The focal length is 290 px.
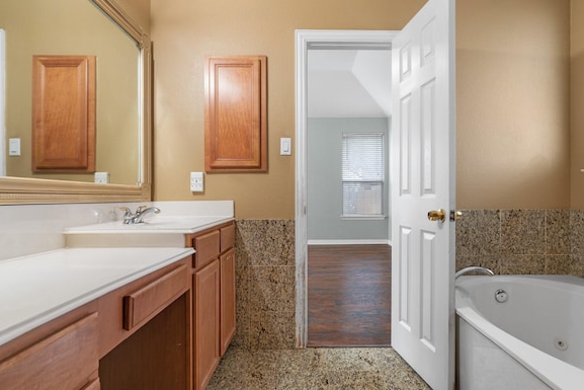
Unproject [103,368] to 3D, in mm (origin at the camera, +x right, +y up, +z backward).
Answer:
(-774, -715, -1239)

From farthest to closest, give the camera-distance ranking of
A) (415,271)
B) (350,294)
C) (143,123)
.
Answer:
(350,294), (143,123), (415,271)

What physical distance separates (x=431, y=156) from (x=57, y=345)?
5.27 ft

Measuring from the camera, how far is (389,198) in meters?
5.64

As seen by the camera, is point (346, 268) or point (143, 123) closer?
point (143, 123)

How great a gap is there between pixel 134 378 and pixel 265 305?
87 centimetres

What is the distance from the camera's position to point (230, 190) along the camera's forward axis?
204 cm

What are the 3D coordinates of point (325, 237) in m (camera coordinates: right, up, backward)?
(0.66, -0.84, -5.72)

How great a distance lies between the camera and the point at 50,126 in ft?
4.16

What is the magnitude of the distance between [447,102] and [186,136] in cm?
161

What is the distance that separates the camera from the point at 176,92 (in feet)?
6.77

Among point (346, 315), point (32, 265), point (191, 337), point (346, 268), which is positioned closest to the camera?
point (32, 265)

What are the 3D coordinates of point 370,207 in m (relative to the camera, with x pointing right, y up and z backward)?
(1.55, -0.24, -5.69)

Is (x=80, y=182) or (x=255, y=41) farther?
(x=255, y=41)

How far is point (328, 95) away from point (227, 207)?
150 inches

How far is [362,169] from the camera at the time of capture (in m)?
5.69

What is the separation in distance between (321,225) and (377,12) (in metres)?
4.14

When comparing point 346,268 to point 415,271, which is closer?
point 415,271

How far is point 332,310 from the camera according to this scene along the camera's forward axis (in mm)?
2599

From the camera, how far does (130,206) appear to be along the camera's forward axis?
1825mm

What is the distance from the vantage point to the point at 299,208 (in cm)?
201

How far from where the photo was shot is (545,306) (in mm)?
1629

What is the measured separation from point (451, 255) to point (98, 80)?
6.45 ft
